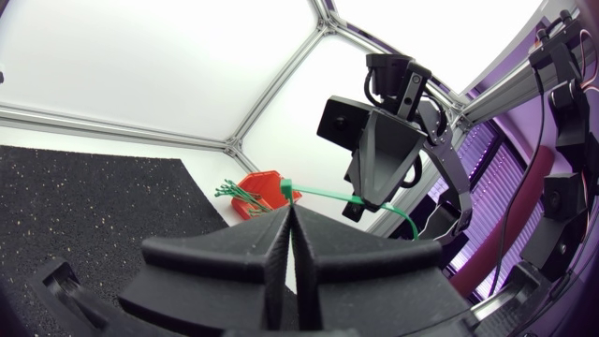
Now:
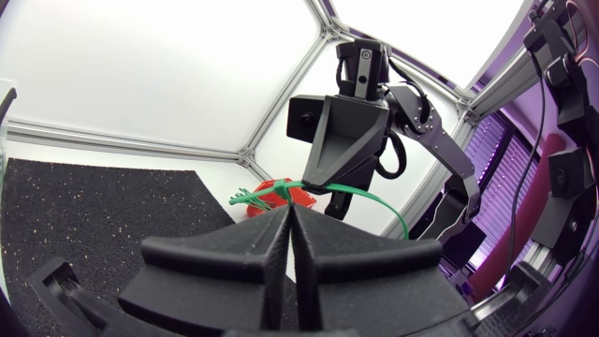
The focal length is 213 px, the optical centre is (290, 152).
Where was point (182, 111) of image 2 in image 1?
[170, 98]
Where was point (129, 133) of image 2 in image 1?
[116, 118]
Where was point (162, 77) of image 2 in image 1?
[152, 61]
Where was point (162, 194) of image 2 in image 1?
[146, 183]
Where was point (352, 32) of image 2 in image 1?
[349, 27]
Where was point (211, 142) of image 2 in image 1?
[199, 130]
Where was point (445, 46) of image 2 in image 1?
[443, 50]
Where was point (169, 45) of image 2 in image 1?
[162, 29]
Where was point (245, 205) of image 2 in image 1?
[230, 197]
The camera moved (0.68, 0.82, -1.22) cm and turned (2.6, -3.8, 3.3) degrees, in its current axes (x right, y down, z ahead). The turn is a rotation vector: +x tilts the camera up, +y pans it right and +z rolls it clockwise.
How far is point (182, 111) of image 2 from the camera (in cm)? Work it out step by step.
In image 1: (170, 98)
Lens distortion: too large to triangulate
Depth by eye ≈ 62.5 cm
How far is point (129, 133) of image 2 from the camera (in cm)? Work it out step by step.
In image 1: (116, 118)
Lens distortion: too large to triangulate
Depth by eye ≈ 50.2 cm
